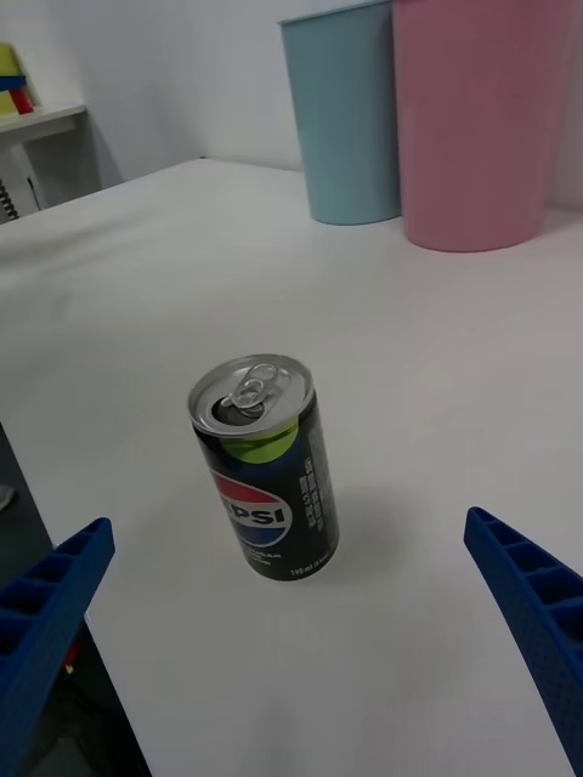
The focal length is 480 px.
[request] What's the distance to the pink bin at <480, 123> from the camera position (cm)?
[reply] 41.7 centimetres
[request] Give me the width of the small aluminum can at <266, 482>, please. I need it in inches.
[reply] 1.9 inches
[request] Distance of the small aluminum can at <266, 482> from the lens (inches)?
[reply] 7.3 inches
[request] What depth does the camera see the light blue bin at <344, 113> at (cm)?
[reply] 52.6 centimetres
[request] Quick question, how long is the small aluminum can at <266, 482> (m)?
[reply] 0.110 metres
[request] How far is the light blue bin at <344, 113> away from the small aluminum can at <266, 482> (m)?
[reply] 0.490 metres
